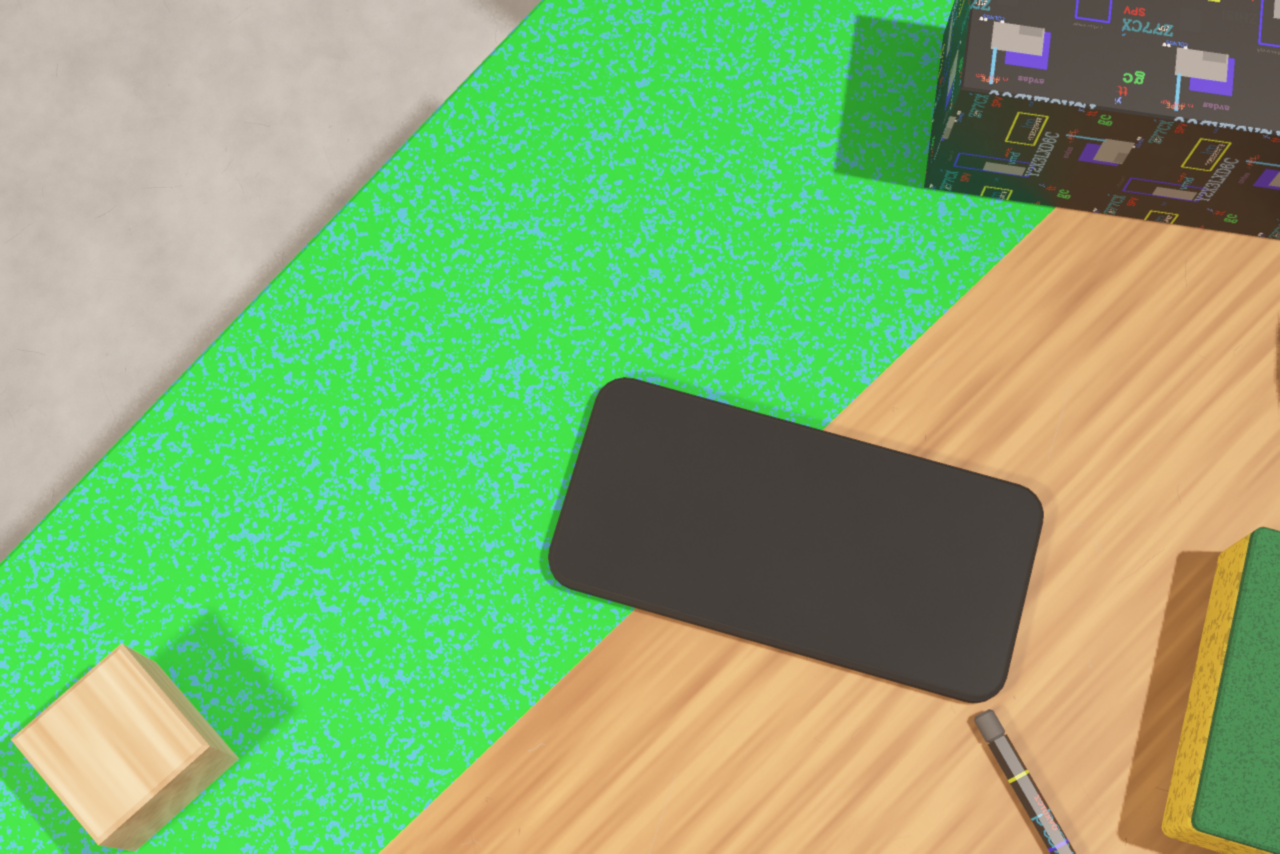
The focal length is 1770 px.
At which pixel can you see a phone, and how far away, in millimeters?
(798,539), 578 millimeters

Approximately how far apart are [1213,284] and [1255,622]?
0.130 m

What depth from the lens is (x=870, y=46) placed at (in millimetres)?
636

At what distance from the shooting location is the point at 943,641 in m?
0.568

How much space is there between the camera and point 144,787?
52.3 centimetres

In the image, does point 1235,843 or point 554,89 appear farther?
point 554,89

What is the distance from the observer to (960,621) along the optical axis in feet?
1.870

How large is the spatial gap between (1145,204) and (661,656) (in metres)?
0.225

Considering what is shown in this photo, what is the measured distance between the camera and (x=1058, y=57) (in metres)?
0.550

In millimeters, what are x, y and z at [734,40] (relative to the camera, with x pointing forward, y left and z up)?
(637, -34, 139)

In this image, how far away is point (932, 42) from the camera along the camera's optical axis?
63.7cm

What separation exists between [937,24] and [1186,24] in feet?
0.356

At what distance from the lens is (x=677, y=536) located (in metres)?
0.578

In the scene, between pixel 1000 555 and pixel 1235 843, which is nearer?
pixel 1235 843

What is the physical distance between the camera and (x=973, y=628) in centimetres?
56.9

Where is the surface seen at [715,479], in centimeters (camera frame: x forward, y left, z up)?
(58.3, -2.5, -1.7)

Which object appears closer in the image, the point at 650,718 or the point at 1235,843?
the point at 1235,843

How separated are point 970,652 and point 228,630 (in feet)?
0.790
